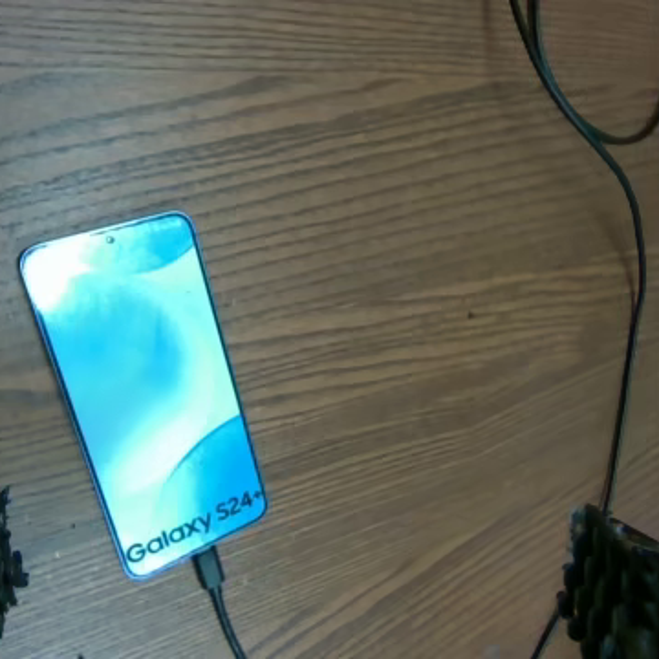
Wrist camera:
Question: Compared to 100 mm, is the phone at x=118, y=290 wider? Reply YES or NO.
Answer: NO

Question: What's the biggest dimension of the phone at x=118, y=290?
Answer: I make the phone at x=118, y=290 about 15.6 cm.

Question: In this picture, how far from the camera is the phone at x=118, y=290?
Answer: About 25.7 cm.

